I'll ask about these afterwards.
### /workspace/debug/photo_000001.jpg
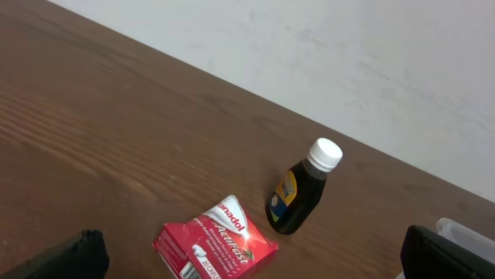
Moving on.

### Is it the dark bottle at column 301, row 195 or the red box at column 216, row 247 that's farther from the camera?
dark bottle

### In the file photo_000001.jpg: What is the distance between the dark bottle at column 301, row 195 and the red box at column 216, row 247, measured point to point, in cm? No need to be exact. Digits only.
11

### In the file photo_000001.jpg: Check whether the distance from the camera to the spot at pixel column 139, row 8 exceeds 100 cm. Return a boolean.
false

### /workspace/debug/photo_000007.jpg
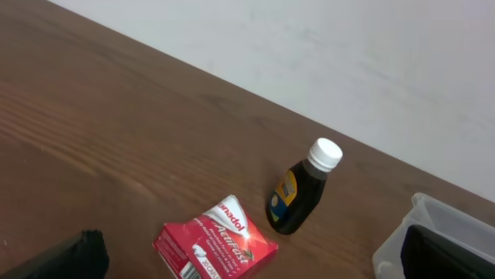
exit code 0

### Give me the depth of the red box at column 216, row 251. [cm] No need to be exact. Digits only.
25

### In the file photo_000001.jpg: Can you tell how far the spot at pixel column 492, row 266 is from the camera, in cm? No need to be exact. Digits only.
7

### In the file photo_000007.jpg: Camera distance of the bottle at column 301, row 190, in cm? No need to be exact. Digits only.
32

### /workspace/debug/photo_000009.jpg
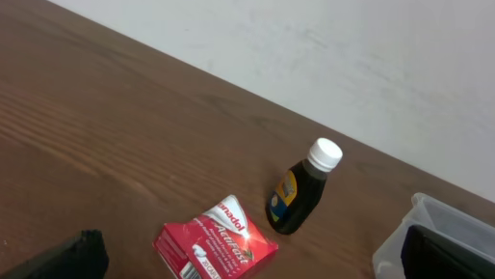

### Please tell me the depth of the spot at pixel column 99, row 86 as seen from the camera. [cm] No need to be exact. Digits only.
43

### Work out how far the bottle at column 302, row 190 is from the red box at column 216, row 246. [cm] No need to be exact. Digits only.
11

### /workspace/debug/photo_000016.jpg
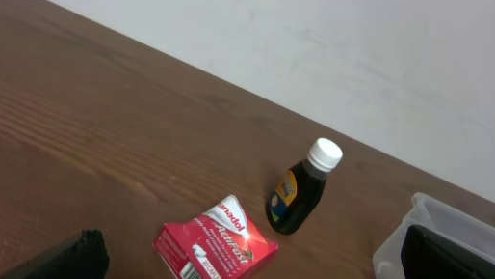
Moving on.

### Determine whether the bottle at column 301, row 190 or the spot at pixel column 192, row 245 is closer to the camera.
spot at pixel column 192, row 245

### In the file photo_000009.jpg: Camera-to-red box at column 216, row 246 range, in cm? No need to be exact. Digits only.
26

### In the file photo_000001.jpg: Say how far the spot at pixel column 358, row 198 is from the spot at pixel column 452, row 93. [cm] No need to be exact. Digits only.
30

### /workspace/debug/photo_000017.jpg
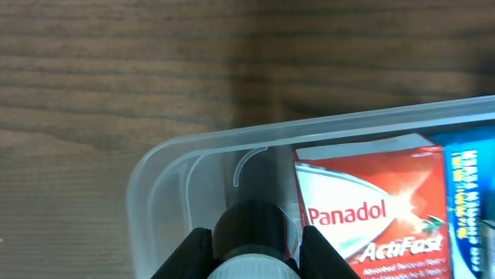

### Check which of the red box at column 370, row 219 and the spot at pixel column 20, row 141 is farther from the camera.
spot at pixel column 20, row 141

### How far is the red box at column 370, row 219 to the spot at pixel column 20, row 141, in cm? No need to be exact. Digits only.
21

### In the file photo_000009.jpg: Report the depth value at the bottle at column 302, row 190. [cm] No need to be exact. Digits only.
32

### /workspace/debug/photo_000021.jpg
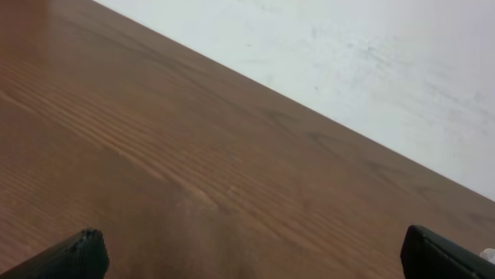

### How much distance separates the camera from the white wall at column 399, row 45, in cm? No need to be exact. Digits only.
53

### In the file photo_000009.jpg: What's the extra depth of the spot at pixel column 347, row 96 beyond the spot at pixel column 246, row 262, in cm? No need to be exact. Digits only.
34

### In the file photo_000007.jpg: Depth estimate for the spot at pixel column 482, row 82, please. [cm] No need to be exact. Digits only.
56

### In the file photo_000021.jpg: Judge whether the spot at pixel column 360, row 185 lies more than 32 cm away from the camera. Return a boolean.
true

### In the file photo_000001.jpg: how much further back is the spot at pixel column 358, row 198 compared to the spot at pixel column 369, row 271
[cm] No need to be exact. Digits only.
11

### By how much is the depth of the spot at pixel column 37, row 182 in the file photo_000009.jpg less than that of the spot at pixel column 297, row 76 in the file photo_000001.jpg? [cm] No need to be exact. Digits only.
32

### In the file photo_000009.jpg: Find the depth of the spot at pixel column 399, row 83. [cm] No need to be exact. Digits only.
58

